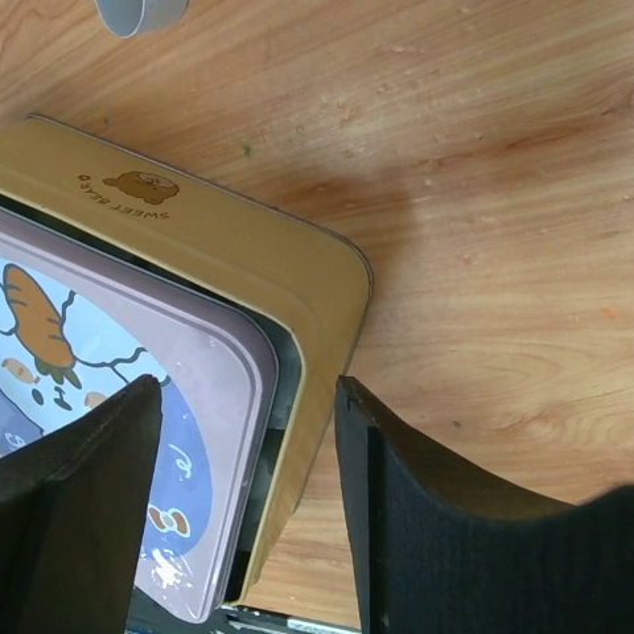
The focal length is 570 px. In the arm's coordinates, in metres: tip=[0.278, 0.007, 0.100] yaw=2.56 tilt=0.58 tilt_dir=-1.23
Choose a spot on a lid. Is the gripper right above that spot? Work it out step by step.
Lid: at (42, 322)
Going straight down, the gripper lands at: (299, 330)
Gap right in the image: about -0.102 m
Gap up in the image: about -0.019 m
Image right, in the arm's axes = (cos(yaw), sin(yaw)) = (cos(2.56), sin(2.56)) = (-0.836, 0.549)
Image up, in the arm's axes = (-sin(yaw), cos(yaw)) = (-0.549, -0.836)
Move = gap right * image right + gap up * image up = -0.102 * (-0.836, 0.549) + (-0.019) * (-0.549, -0.836) = (0.096, -0.040) m
Goal = tip + move = (0.278, 0.007) + (0.096, -0.040) = (0.374, -0.033) m
Length of the move = sqrt(0.096^2 + (-0.040)^2) = 0.104 m
Lined up (within 0.02 m)? 0.104 >= 0.02, so no
